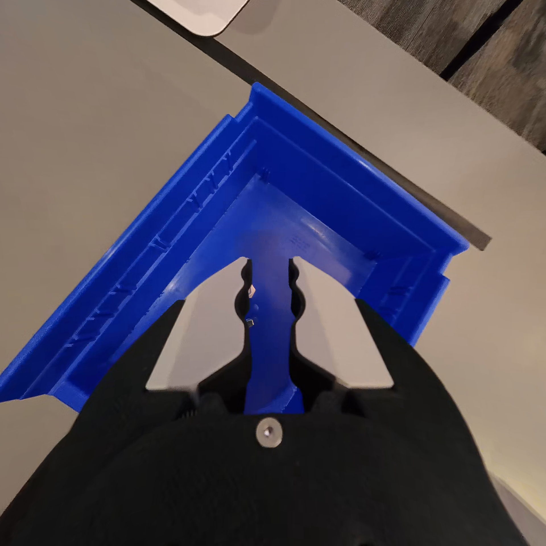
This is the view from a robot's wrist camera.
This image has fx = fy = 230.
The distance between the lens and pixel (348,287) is 27.3 cm.
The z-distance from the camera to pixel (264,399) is 25.1 cm.
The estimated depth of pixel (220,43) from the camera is 28.6 cm.
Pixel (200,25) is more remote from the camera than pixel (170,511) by 24.0 cm.
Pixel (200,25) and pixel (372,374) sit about 41.1 cm from each other.
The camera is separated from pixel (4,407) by 22.3 cm.
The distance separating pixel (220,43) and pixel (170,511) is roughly 41.2 cm.
